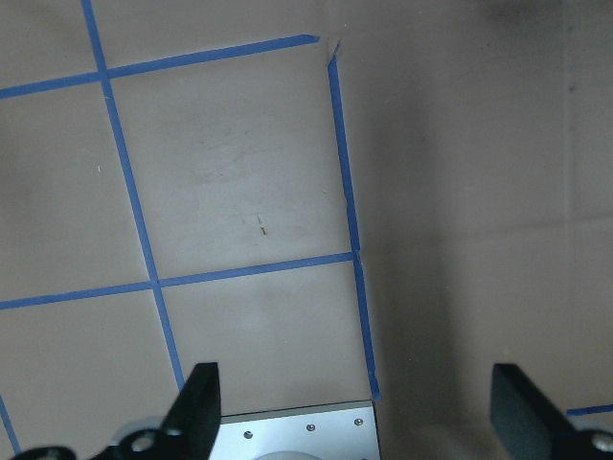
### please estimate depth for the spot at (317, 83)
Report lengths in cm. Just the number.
46

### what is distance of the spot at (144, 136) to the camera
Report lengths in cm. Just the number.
47

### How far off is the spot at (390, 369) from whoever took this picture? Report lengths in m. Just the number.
0.54

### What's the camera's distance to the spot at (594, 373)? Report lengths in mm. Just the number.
535

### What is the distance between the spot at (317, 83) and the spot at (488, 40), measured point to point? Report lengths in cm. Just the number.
18

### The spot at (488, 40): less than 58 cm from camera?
Yes.

